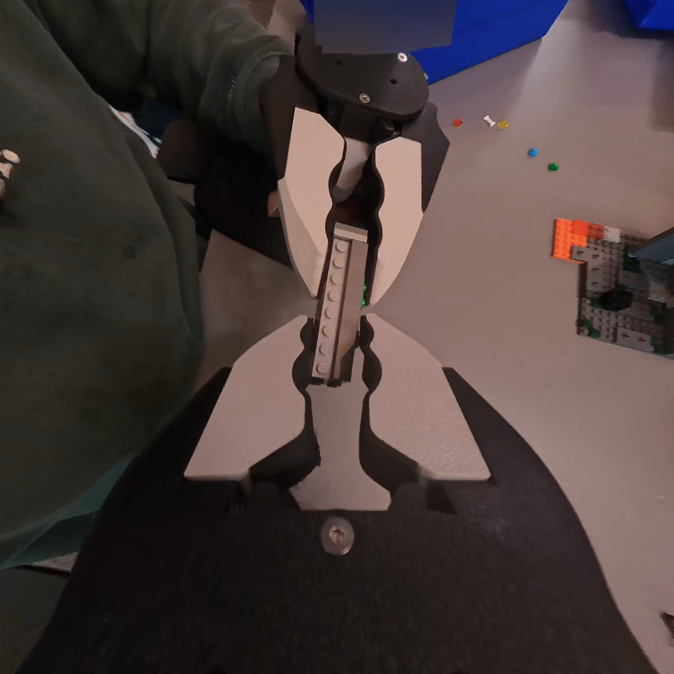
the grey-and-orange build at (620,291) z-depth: 274 mm
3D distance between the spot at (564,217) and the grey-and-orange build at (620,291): 100 mm
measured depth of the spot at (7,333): 151 mm
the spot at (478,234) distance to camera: 307 mm
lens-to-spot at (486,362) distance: 274 mm
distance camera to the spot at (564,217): 314 mm
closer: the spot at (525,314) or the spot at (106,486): The spot at (106,486)
